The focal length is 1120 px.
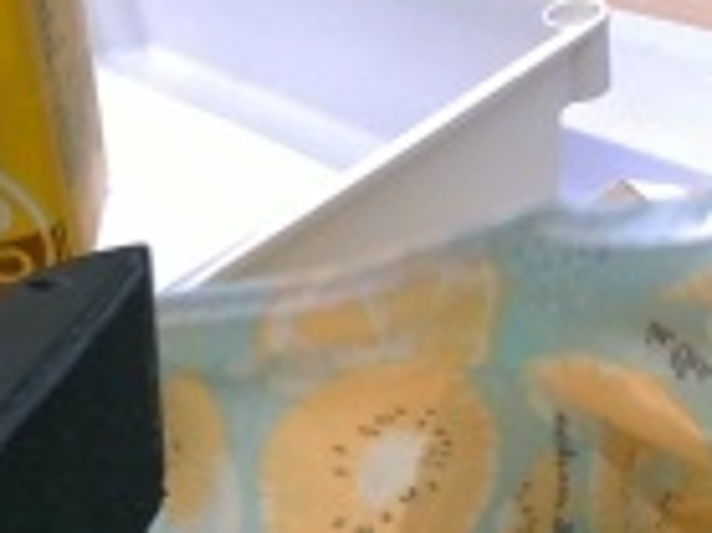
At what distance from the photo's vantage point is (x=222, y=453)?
0.622ft

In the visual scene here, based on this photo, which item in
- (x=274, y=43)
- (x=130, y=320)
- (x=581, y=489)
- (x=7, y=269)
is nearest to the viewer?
(x=130, y=320)

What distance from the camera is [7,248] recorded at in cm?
18.4

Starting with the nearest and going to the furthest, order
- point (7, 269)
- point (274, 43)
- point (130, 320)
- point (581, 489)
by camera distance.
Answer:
point (130, 320), point (7, 269), point (581, 489), point (274, 43)

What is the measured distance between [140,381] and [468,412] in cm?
11.8

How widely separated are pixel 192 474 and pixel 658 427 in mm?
82

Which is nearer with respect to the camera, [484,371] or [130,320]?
[130,320]

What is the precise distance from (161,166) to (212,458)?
0.270 m

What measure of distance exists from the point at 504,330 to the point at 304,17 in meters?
0.250

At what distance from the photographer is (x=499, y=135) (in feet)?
0.986

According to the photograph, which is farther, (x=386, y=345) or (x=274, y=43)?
(x=274, y=43)

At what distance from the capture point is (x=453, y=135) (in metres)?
0.286

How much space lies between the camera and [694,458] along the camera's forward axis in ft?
0.659

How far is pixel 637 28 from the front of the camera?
46.7cm

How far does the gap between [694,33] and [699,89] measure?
0.046 meters

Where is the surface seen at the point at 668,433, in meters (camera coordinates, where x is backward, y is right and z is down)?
(-0.198, 0.057, 0.030)

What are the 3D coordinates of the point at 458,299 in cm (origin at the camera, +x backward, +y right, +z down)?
(-19.1, 1.8, 0.6)

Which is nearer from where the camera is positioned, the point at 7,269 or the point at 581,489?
the point at 7,269

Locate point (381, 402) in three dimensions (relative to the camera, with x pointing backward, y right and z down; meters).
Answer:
(-0.199, 0.005, 0.024)

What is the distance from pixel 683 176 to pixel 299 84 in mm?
154

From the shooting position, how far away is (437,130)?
0.278 meters

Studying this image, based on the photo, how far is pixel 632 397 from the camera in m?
0.197

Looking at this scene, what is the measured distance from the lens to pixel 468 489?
20.4 centimetres
